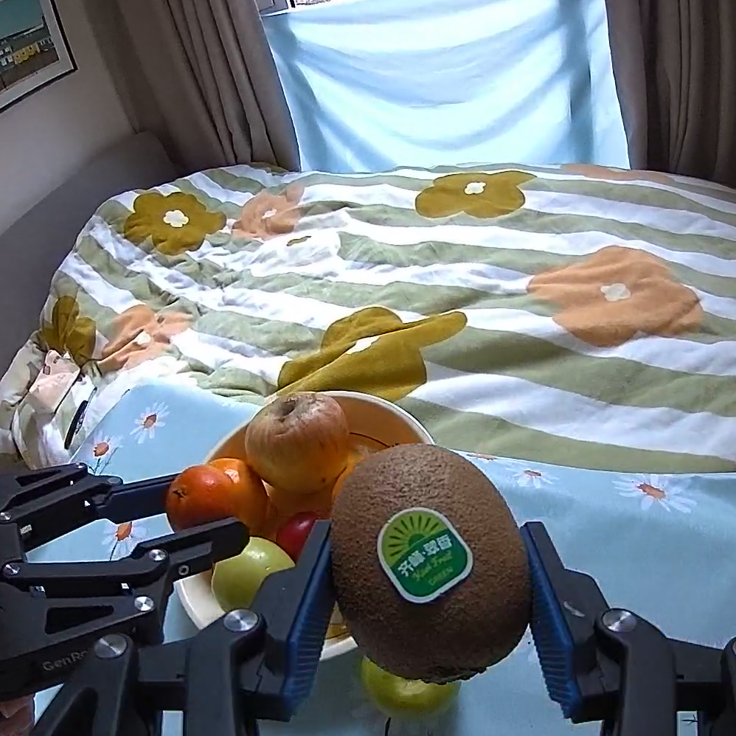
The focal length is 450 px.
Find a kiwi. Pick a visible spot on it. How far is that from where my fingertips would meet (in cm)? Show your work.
Where the fingertips would meet: at (429, 545), depth ≈ 12.9 cm
Kiwi: at (432, 563), depth ≈ 9.2 cm
Forward = object depth − fingertip depth = 9.2 − 12.9 = -3.7 cm
Right of the fingertips ≈ 0.0 cm
Down from the fingertips ≈ -0.7 cm
Distance = √(forward² + right² + down²) = √((-3.7)² + 0.0² + (-0.7)²) = 3.8 cm
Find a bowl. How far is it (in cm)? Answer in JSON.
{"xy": [196, 599], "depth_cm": 25.0}
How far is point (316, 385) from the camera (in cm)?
64.9
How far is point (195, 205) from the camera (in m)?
1.139
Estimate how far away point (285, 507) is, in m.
0.303
